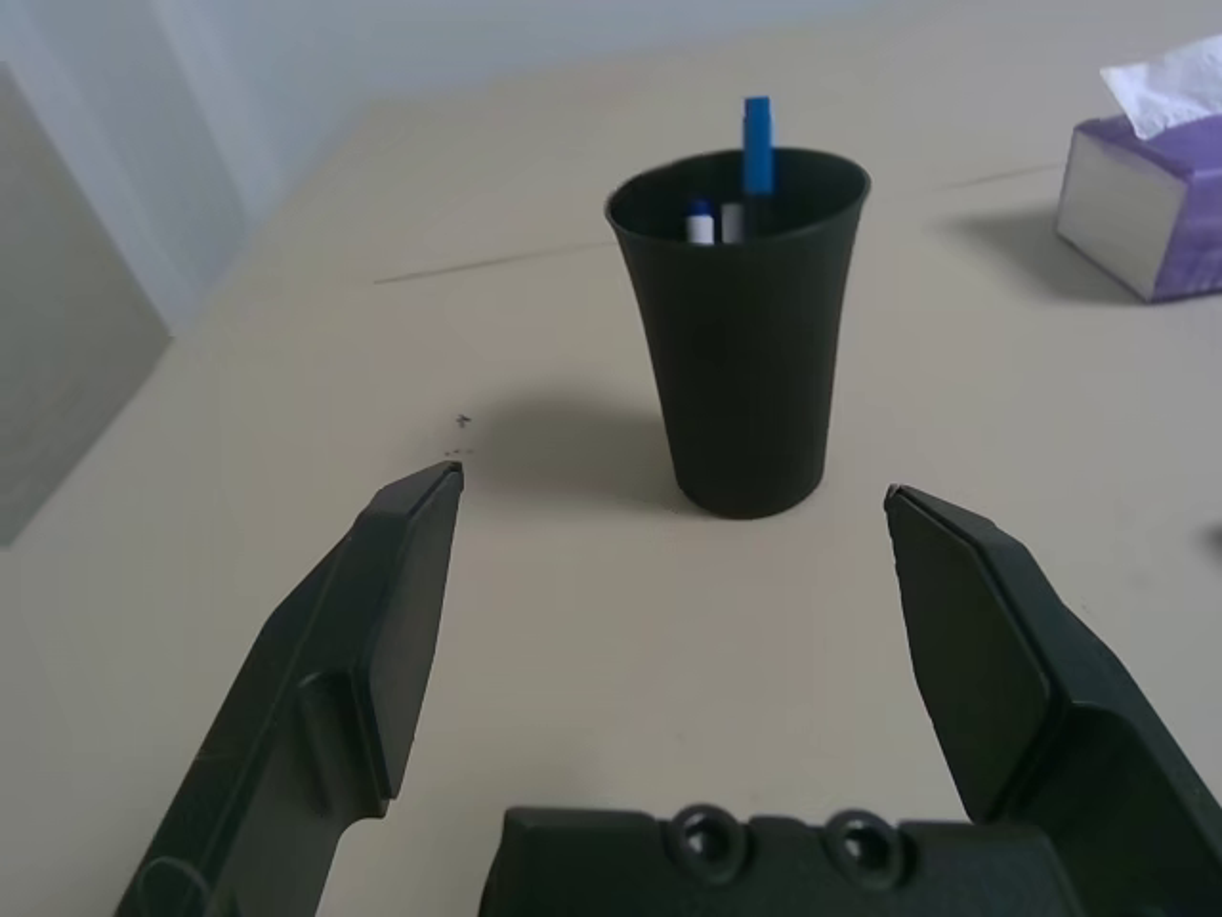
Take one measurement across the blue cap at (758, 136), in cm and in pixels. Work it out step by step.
Actual size ≈ 3.2 cm
Opposite edges: (758, 98), (758, 195)
Size in pixels = 195 − 98 = 97 px
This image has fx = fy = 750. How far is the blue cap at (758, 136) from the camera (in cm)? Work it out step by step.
Depth = focal length × actual size ÷ size in pixels = 750 × 3.2 ÷ 97 = 24.7 cm
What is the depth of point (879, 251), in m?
0.459
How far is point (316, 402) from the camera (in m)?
0.436
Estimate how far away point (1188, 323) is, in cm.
35.2
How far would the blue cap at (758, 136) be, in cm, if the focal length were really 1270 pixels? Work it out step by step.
Depth = focal length × actual size ÷ size in pixels = 1270 × 3.2 ÷ 97 = 41.9 cm
